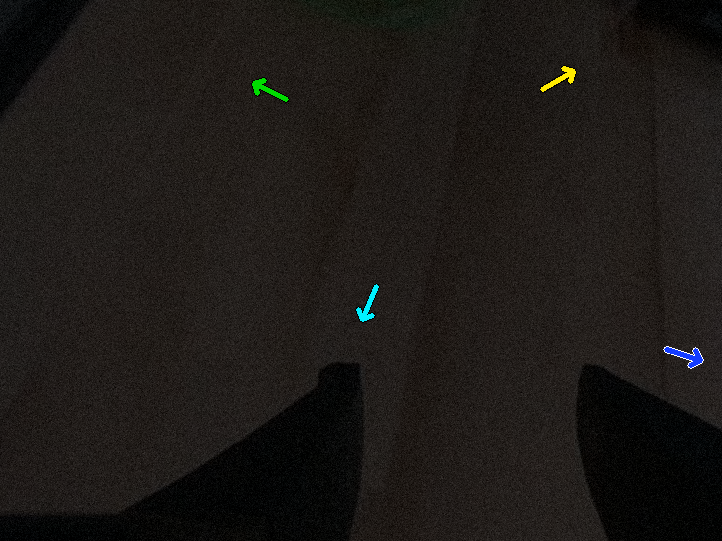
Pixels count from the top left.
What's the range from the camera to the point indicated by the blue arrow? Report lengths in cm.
Around 31.5 cm.
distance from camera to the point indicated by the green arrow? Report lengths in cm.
Around 31.9 cm.
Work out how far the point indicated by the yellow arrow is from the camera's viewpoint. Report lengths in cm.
Around 40.2 cm.
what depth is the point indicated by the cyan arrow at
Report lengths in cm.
Around 27.3 cm.
